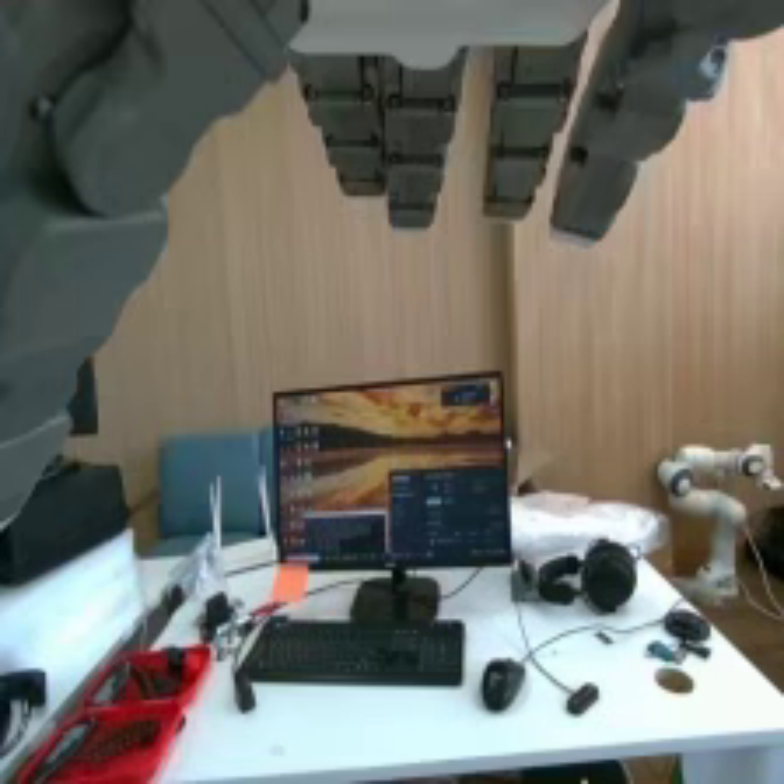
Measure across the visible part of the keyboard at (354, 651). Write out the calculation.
True size ≈ 41.6 cm
Edge pixels: (254, 648), (460, 655)
Apparent size = √((460 - 254)² + (655 - 648)²) = 206 px
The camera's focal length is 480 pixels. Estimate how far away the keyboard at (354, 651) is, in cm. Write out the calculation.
Depth = focal length · true size / apparent size = 480 · 41.6 / 206 = 96.9 cm
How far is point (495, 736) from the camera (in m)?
0.742
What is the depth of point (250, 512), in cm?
236.4
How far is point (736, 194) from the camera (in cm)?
247.4
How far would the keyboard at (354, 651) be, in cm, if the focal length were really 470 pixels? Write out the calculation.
Depth = focal length · true size / apparent size = 470 · 41.6 / 206 = 94.9 cm
